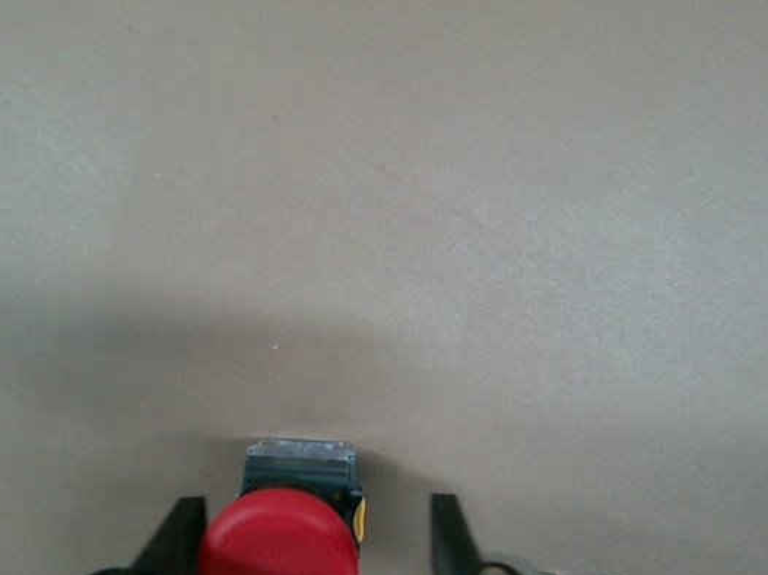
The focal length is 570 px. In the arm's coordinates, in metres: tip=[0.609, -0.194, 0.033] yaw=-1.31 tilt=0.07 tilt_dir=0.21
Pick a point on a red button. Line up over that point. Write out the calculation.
Red button: pixel (278, 565)
Spot straight below the gripper: (319, 522)
Gap right in the image ≈ -0.009 m
Gap up in the image ≈ -0.001 m
Image right, in the arm's axes = (cos(yaw), sin(yaw)) = (cos(-1.31), sin(-1.31)) = (0.258, -0.966)
Image up, in the arm's axes = (-sin(yaw), cos(yaw)) = (0.966, 0.258)
Move = gap right · image right + gap up · image up = -0.009 · (0.258, -0.966) + (-0.001) · (0.966, 0.258) = (-0.003, 0.008) m
Goal = tip + move = (0.609, -0.194) + (-0.003, 0.008) = (0.606, -0.186) m
Distance to move = √((-0.003)² + 0.008²) = 0.009 m
Lined up before moving (within 0.02 m)? 0.009 < 0.02, so yes
